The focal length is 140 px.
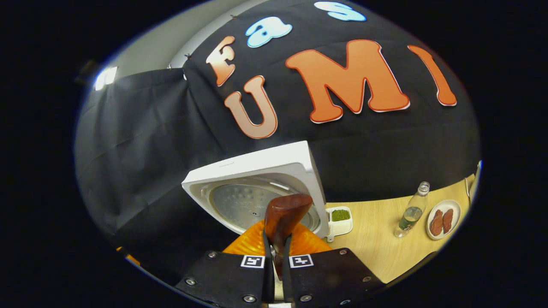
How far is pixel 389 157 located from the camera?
37.7 centimetres

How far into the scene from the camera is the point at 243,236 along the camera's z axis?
0.318 feet

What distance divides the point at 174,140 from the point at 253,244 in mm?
884

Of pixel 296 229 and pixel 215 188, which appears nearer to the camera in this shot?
pixel 296 229

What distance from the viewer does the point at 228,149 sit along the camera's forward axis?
83.9 centimetres

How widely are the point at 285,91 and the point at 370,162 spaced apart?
1.475 ft

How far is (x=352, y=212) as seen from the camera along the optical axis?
1.464ft

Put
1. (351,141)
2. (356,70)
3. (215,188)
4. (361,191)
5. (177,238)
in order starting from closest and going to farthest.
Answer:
(215,188) → (356,70) → (351,141) → (361,191) → (177,238)

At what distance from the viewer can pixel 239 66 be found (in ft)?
1.65

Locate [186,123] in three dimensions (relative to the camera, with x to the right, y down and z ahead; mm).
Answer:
(-569, -242, 730)

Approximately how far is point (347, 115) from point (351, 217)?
42.6cm

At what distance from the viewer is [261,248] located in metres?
0.08

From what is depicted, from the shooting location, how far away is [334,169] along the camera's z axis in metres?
0.54

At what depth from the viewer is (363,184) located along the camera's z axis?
485 mm

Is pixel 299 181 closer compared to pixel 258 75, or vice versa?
pixel 299 181

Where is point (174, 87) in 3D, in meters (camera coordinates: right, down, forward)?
(-0.705, -0.553, 0.653)

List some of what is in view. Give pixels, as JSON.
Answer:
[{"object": "clear bottle", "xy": [411, 211]}]

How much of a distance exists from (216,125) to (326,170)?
694 millimetres
